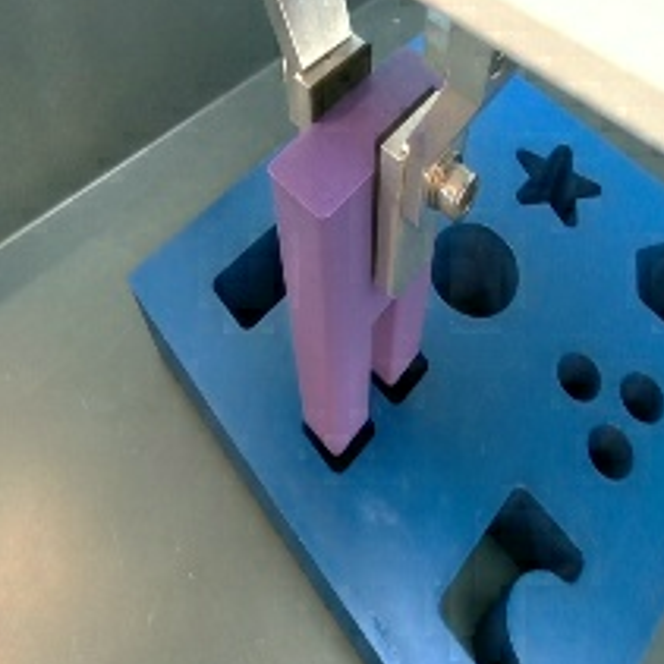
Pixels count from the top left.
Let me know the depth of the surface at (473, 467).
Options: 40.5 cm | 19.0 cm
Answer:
19.0 cm
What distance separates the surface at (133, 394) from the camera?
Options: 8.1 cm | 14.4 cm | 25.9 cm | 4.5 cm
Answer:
25.9 cm
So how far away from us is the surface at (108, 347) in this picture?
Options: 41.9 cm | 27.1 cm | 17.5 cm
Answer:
27.1 cm
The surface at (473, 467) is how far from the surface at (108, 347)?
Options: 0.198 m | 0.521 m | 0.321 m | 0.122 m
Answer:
0.198 m
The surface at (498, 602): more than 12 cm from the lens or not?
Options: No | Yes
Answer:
Yes
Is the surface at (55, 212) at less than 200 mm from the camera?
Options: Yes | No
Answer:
No
